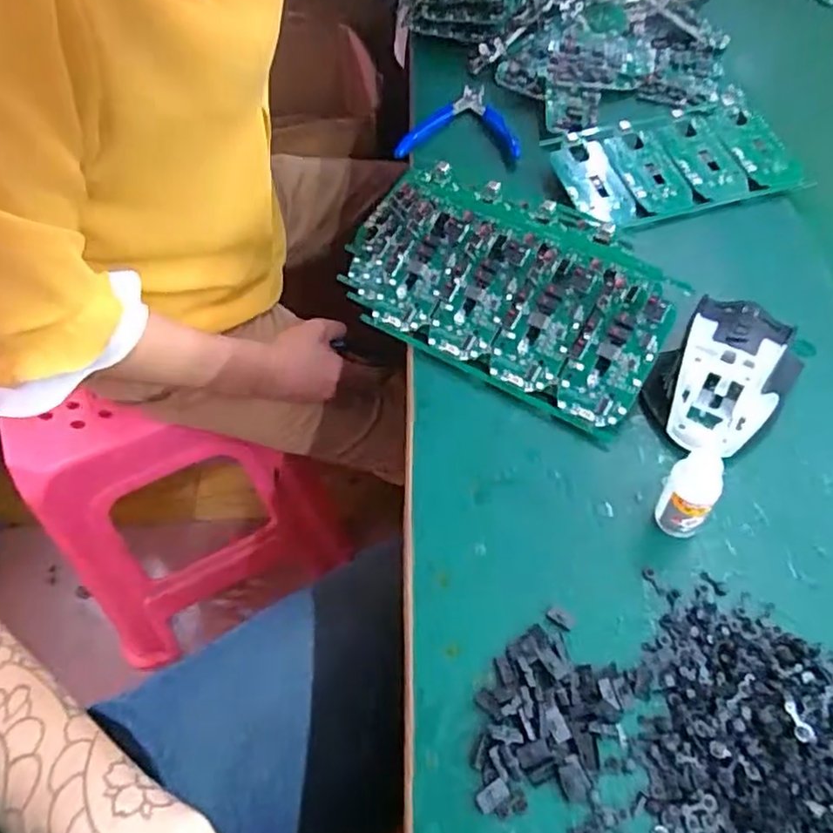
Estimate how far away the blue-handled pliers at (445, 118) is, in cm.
61.2
